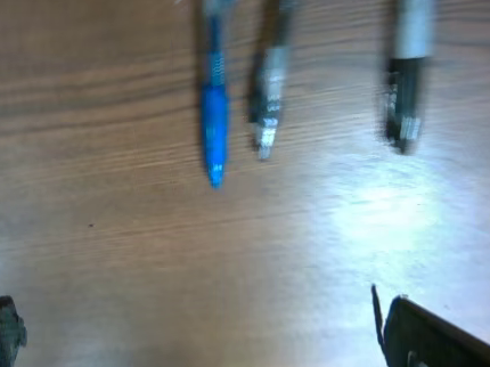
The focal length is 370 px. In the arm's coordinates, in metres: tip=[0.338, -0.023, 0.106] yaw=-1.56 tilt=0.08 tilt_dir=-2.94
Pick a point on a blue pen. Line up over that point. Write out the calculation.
Blue pen: pixel (212, 130)
Spot straight below the gripper: (200, 139)
Offset right in the image ≈ 0.006 m
Offset up in the image ≈ 0.007 m
Image right, in the arm's axes = (cos(yaw), sin(yaw)) = (cos(-1.56), sin(-1.56)) = (0.011, -1.000)
Image up, in the arm's axes = (-sin(yaw), cos(yaw)) = (1.000, 0.011)
Move = offset right × image right + offset up × image up = 0.006 × (0.011, -1.000) + 0.007 × (1.000, 0.011) = (0.007, -0.006) m
Goal = tip + move = (0.338, -0.023) + (0.007, -0.006) = (0.345, -0.029) m
Length of the move = √(0.007² + (-0.006)²) = 0.009 m
Already lined up (within 0.02 m)? 0.009 < 0.02, so yes
